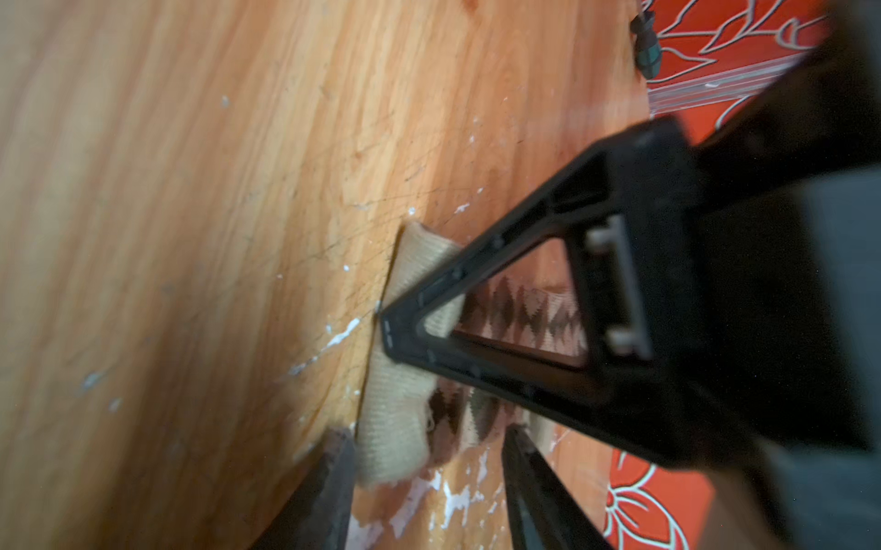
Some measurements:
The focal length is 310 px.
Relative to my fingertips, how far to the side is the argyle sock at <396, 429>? 1.1 cm to the left.
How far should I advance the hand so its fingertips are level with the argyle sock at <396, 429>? 0.9 cm from the fingertips.
